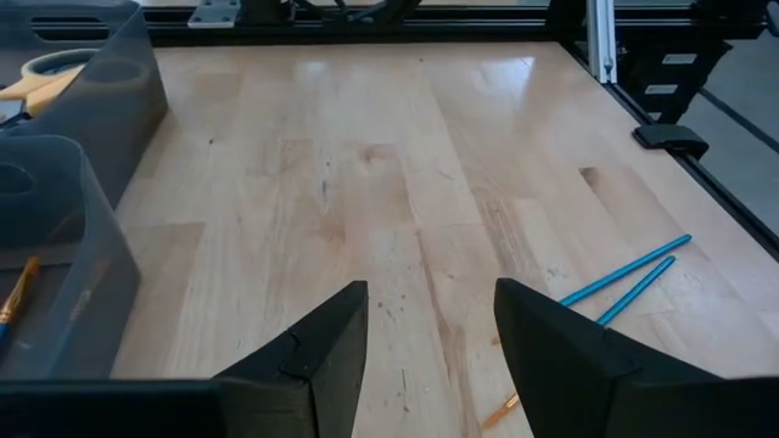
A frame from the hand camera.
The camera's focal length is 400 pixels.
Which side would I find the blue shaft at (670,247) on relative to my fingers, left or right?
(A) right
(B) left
(A)

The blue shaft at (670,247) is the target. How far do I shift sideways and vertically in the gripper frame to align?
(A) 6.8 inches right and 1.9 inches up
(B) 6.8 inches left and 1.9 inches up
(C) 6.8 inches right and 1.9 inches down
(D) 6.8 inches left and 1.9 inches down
(C)

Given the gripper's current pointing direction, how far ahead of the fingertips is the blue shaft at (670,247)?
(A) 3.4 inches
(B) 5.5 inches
(B)

